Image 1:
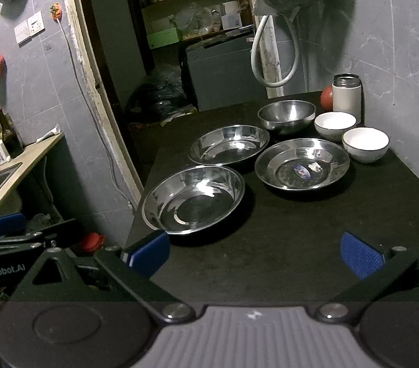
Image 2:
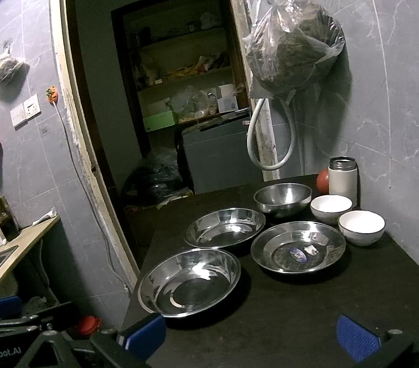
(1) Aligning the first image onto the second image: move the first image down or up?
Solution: Down.
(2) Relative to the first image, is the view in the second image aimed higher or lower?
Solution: Higher.
